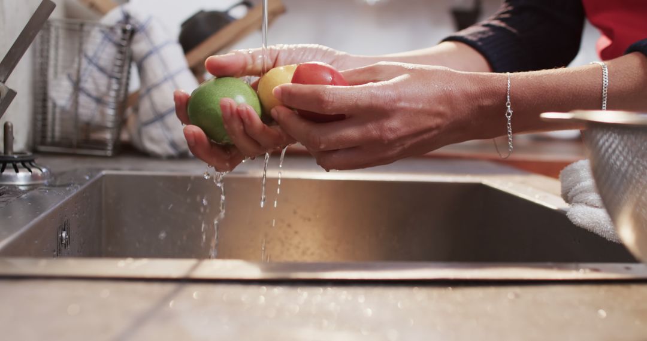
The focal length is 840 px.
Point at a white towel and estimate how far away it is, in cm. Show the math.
Location: (151, 75)
Endpoints: (103, 17), (172, 155)
Apparent size = √((172 - 103)² + (155 - 17)²) = 154 px
Physical size ≈ 19.4 cm
Depth = focal length · physical size / apparent size = 840 · 19.4 / 154 = 105.8 cm
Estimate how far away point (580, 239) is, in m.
0.704
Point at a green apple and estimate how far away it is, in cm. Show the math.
Location: (211, 104)
Endpoints: (194, 124), (247, 83)
Apparent size = √((247 - 194)² + (124 - 83)²) = 67 px
Physical size ≈ 5.4 cm
Depth = focal length · physical size / apparent size = 840 · 5.4 / 67 = 67.7 cm
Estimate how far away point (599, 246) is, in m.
0.675
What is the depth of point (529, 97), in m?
0.670
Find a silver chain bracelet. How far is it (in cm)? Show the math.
Location: (508, 124)
Endpoints: (505, 158), (509, 72)
Apparent size = √((509 - 505)² + (158 - 72)²) = 86 px
Physical size ≈ 6.9 cm
Depth = focal length · physical size / apparent size = 840 · 6.9 / 86 = 67.4 cm
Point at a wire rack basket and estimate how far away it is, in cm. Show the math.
Location: (80, 87)
Endpoints: (73, 152), (88, 22)
Apparent size = √((88 - 73)² + (152 - 22)²) = 131 px
Physical size ≈ 16.2 cm
Depth = focal length · physical size / apparent size = 840 · 16.2 / 131 = 103.9 cm
